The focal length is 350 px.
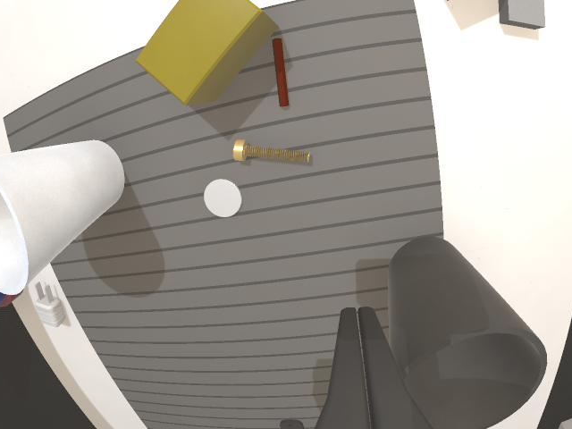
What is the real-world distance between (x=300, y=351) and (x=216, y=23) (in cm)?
21.1

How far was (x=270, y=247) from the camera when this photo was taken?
0.690 feet

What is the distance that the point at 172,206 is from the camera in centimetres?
21.0

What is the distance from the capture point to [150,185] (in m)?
0.208

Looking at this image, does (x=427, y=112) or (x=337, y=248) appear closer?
(x=427, y=112)

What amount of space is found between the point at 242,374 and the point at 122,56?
0.240m

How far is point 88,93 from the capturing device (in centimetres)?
19.2

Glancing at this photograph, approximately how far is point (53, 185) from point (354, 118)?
0.506 feet

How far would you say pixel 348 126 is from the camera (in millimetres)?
179

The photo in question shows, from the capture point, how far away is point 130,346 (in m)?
0.264

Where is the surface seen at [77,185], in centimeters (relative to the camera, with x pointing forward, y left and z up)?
(15.8, 10.7, 1.5)

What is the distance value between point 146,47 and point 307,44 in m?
0.080

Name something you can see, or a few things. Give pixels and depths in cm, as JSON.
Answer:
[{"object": "coin", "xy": [222, 197], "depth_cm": 20.1}, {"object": "cup", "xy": [449, 315], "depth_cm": 11.5}, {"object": "charger", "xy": [48, 307], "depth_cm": 24.9}, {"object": "bolt", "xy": [266, 153], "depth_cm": 18.2}, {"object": "block", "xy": [205, 46], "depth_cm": 13.4}]

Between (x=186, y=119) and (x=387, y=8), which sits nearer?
(x=387, y=8)

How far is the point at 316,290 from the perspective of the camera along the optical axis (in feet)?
0.710

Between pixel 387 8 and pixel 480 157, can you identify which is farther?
pixel 480 157

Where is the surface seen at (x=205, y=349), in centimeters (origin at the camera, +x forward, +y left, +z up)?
(25.0, 6.3, -10.2)

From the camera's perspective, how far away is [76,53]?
186 mm
